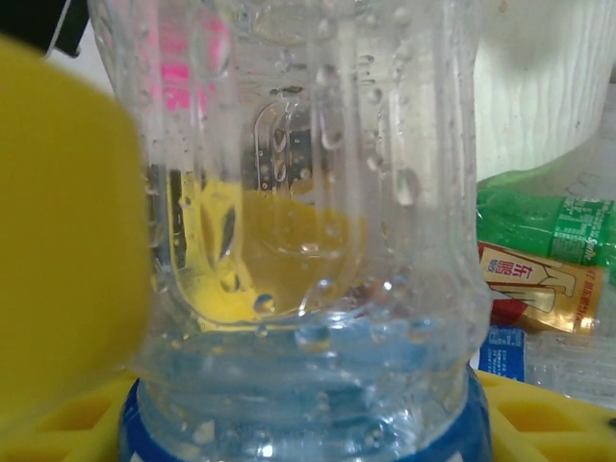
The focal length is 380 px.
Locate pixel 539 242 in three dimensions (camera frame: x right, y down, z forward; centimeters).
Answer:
(17.4, 0.6, 28.2)

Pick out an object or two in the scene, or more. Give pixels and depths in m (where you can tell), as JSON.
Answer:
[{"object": "clear bottle", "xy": [308, 242]}, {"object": "brown bottle", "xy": [525, 290], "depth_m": 0.254}]

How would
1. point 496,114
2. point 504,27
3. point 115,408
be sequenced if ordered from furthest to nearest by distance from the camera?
point 496,114 → point 504,27 → point 115,408

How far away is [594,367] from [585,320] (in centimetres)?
3.6

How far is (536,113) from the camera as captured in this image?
0.964 ft

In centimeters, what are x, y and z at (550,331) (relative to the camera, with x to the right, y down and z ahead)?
(15.2, 6.1, 23.5)

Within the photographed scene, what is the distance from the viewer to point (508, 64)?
26.4 centimetres

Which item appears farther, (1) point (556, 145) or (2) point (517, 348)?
(1) point (556, 145)

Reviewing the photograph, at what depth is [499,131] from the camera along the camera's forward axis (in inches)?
11.98

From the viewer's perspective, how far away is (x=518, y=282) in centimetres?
25.8

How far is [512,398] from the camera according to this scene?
0.07 m

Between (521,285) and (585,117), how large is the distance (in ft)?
0.56

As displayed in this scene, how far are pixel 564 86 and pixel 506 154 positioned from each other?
63mm

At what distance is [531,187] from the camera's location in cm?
33.9

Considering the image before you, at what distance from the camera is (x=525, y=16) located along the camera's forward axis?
0.24 m

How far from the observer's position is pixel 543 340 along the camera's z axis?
224mm

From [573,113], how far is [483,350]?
214 millimetres

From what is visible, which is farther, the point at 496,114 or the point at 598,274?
the point at 496,114
